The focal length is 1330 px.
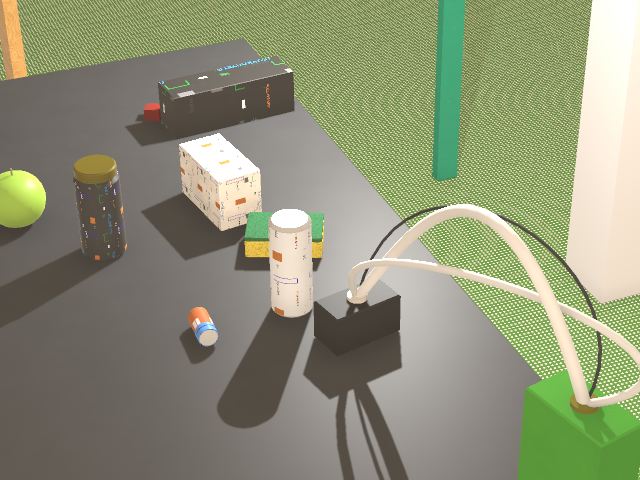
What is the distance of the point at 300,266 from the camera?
1.643 meters

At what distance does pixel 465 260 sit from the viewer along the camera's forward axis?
3418 millimetres

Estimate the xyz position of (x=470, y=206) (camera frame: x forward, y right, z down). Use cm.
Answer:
(137.3, 15.5, -3.4)

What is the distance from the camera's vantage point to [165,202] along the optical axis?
193.1 cm

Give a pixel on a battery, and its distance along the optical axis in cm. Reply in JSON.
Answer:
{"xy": [203, 326], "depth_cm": 163.1}

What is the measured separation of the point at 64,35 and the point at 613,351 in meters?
2.417

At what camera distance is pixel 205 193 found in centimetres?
187.4

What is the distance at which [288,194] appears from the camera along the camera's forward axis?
6.383 feet

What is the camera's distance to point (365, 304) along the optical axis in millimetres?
1614

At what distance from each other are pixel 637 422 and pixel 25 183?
0.940m

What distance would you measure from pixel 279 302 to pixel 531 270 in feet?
1.553

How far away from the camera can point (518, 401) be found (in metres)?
1.542

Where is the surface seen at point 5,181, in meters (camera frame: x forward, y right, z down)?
(1.839, -0.433, -0.081)

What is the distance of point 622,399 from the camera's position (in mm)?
1259

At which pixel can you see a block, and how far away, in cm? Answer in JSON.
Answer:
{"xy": [152, 112], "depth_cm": 213.9}

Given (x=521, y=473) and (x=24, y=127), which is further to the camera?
(x=24, y=127)

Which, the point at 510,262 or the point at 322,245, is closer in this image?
the point at 322,245

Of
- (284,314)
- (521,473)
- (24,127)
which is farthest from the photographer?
(24,127)

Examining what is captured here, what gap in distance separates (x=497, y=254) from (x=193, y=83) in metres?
1.520
